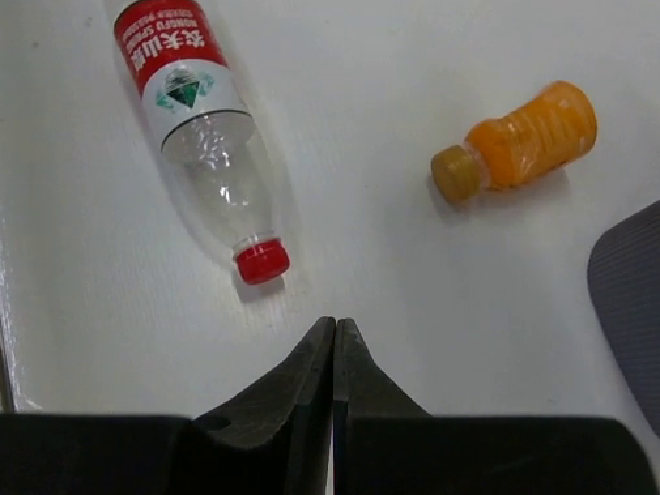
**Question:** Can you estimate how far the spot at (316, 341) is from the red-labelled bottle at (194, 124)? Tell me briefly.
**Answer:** ~23.3 centimetres

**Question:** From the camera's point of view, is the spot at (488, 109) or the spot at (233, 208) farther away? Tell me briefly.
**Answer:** Looks like the spot at (488, 109).

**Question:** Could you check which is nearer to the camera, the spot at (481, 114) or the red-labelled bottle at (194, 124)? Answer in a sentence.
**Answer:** The red-labelled bottle at (194, 124) is closest.

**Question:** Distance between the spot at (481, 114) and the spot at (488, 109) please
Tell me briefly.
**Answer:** About 0.9 centimetres, straight-line.

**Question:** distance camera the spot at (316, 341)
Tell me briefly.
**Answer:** 12.2 centimetres from the camera.

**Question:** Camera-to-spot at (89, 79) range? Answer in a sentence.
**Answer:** The spot at (89, 79) sits about 37.6 centimetres away.

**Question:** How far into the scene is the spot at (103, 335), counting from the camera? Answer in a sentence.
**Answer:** I'd say 32.8 centimetres.

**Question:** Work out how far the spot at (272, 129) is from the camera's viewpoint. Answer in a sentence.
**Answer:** Its depth is about 38.9 centimetres.

